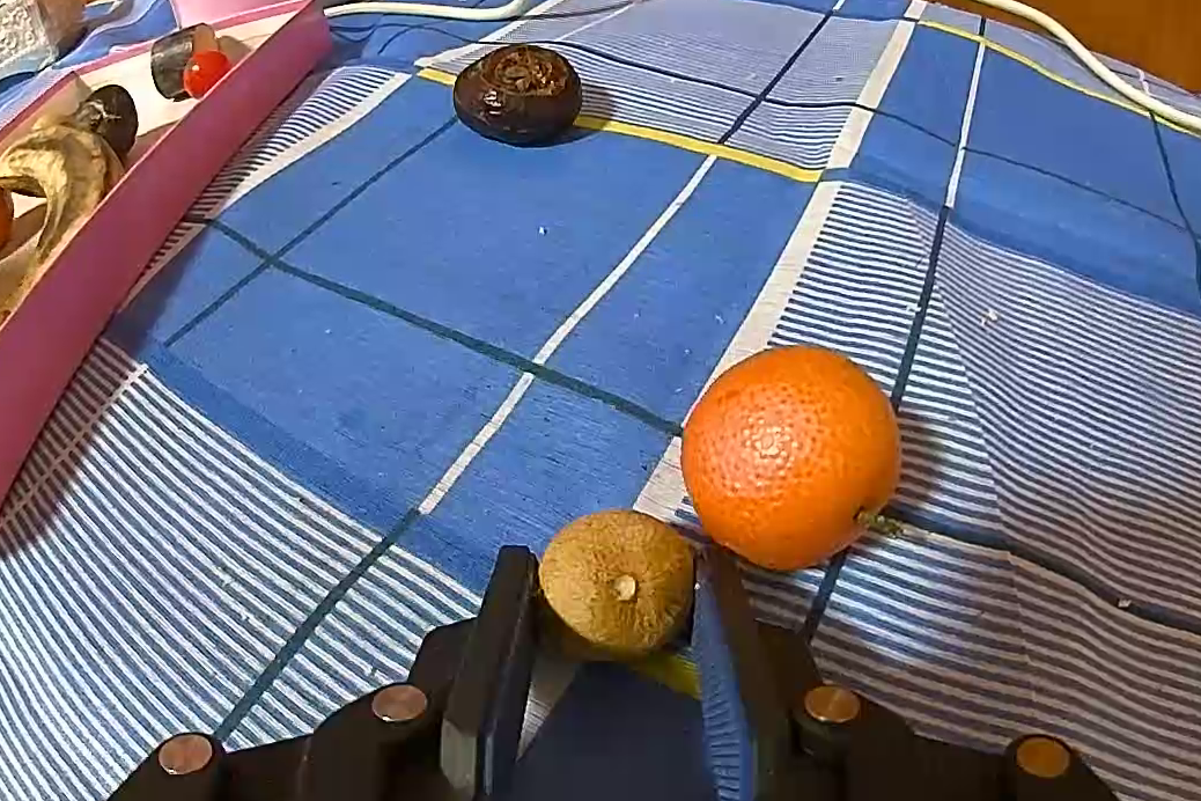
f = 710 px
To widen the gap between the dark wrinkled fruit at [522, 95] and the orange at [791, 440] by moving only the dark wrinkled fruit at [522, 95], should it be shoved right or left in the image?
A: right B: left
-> B: left
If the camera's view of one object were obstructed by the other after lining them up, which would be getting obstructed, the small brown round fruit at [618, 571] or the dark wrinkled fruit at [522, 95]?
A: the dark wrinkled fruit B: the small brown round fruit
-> A: the dark wrinkled fruit
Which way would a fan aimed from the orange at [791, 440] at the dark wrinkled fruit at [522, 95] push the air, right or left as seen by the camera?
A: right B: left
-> B: left
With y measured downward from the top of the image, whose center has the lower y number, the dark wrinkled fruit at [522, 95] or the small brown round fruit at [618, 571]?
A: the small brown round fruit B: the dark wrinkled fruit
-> B: the dark wrinkled fruit
